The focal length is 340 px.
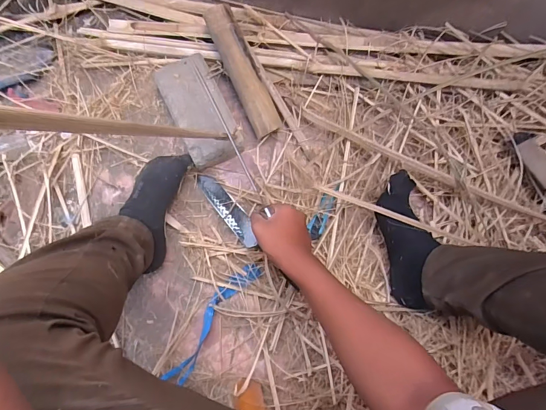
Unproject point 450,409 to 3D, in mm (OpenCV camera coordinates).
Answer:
(142, 163, 280)

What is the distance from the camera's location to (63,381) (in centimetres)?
21.8

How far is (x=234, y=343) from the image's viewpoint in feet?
2.08

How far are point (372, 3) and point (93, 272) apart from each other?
2.154 feet

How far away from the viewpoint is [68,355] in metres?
0.23

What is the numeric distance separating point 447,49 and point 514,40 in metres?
0.12

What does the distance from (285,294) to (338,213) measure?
182mm

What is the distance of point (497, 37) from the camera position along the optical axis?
0.68 m

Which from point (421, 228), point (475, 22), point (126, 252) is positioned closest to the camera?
point (126, 252)

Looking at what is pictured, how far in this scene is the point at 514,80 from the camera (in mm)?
658

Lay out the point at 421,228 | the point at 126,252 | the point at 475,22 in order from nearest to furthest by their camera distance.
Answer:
the point at 126,252
the point at 421,228
the point at 475,22

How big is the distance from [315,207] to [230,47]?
338 mm

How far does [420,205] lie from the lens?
68.0cm

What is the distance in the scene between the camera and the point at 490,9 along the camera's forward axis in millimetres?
634

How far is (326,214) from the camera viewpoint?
0.65 metres

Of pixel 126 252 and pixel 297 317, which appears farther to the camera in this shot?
pixel 297 317

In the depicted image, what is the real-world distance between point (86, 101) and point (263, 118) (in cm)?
35.3

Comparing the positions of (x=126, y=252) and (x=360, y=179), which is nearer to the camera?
(x=126, y=252)

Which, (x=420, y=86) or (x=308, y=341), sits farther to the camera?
(x=420, y=86)

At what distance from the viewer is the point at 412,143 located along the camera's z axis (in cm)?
68.9

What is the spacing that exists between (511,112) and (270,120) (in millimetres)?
445

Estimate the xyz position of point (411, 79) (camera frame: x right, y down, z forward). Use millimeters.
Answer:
(261, -237, 659)

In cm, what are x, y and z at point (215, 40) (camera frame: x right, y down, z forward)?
(-10.9, -30.9, 64.1)
